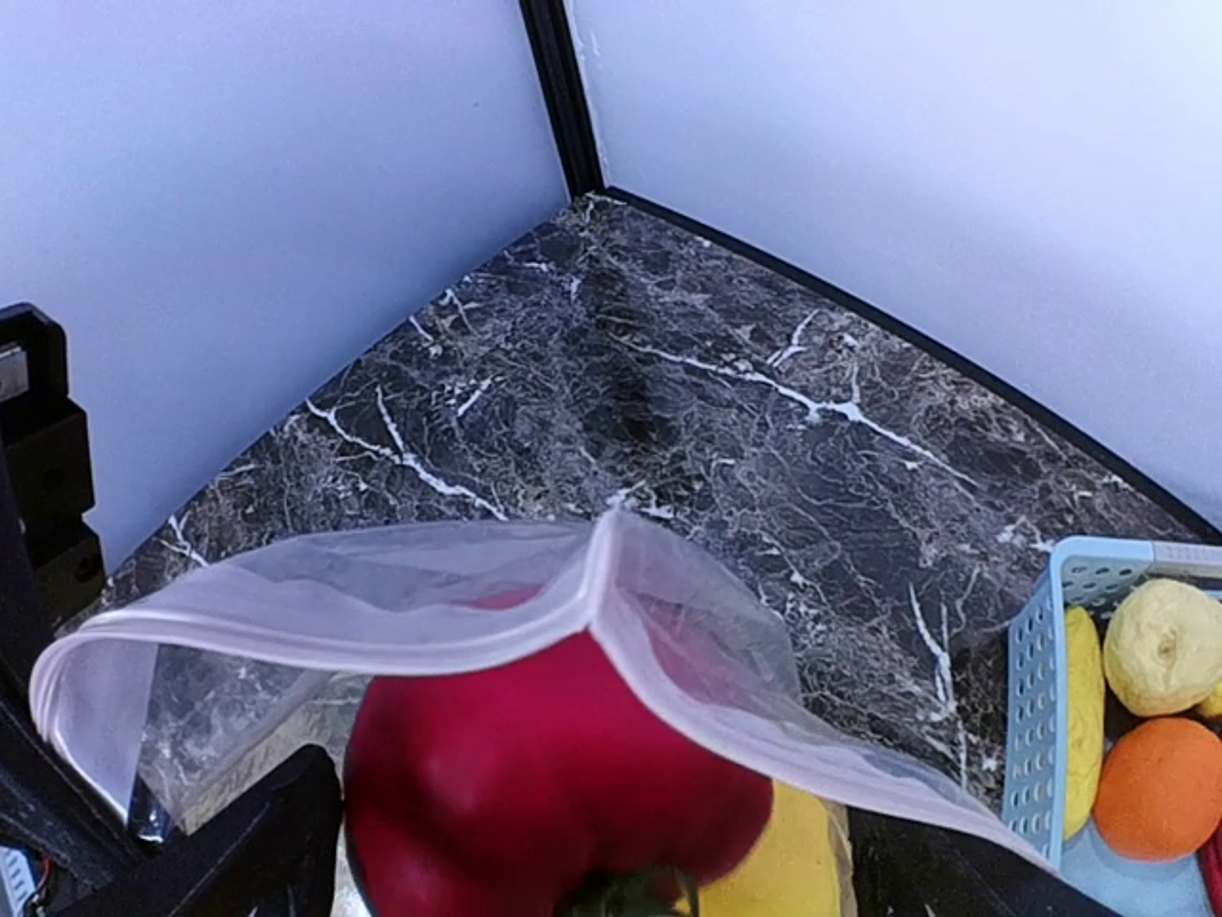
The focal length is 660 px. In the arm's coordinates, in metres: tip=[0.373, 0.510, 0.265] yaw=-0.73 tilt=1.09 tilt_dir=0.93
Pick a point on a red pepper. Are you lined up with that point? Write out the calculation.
Red pepper: at (510, 784)
Going straight down, the gripper lands at: (595, 791)
Error right in the image ≈ -0.008 m
Error up in the image ≈ -0.002 m
Image right, in the arm's axes = (cos(yaw), sin(yaw)) = (cos(-0.73), sin(-0.73)) = (0.745, -0.667)
Image up, in the arm's axes = (-sin(yaw), cos(yaw)) = (0.667, 0.745)
Move = error right × image right + error up × image up = -0.008 × (0.745, -0.667) + (-0.002) × (0.667, 0.745) = (-0.007, 0.004) m
Goal = tip + move = (0.373, 0.510) + (-0.007, 0.004) = (0.366, 0.514) m
Distance to move = √((-0.007)² + 0.004²) = 0.008 m
Lined up (within 0.02 m)? 0.008 < 0.02, so yes
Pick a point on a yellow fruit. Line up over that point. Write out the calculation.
Yellow fruit: at (1083, 660)
Going straight down, the gripper lands at: (595, 791)
Error right in the image ≈ 0.213 m
Error up in the image ≈ 0.056 m
Image right, in the arm's axes = (cos(yaw), sin(yaw)) = (cos(-0.73), sin(-0.73)) = (0.745, -0.667)
Image up, in the arm's axes = (-sin(yaw), cos(yaw)) = (0.667, 0.745)
Move = error right × image right + error up × image up = 0.213 × (0.745, -0.667) + 0.056 × (0.667, 0.745) = (0.196, -0.100) m
Goal = tip + move = (0.373, 0.510) + (0.196, -0.100) = (0.569, 0.410) m
Distance to move = √(0.196² + (-0.100)²) = 0.220 m
Lined up before moving (within 0.02 m)? 0.220 ≥ 0.02, so no
